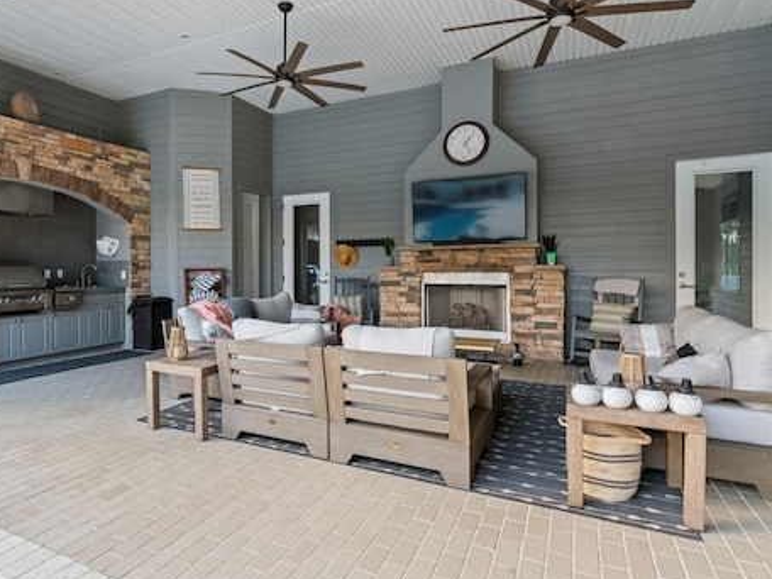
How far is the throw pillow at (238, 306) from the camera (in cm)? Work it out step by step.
Edge pixels: (221, 303), (252, 303)
Real span ≈ 34.9 cm
Apparent span = 252 − 221 = 31 px
Focal length ≈ 490 px
Depth = focal length × real span ÷ apparent span = 490 × 34.9 ÷ 31 = 551.6 cm
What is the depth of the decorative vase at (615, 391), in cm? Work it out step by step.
Edge pixels: (617, 373), (617, 409)
Real span ≈ 17.9 cm
Apparent span = 409 − 373 = 36 px
Depth = focal length × real span ÷ apparent span = 490 × 17.9 ÷ 36 = 243.6 cm
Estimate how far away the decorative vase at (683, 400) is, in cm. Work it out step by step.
Edge pixels: (685, 378), (685, 416)
Real span ≈ 17.8 cm
Apparent span = 416 − 378 = 38 px
Depth = focal length × real span ÷ apparent span = 490 × 17.8 ÷ 38 = 229.5 cm
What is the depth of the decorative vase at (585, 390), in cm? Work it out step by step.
Edge pixels: (586, 370), (586, 406)
Real span ≈ 18.3 cm
Apparent span = 406 − 370 = 36 px
Depth = focal length × real span ÷ apparent span = 490 × 18.3 ÷ 36 = 249.1 cm
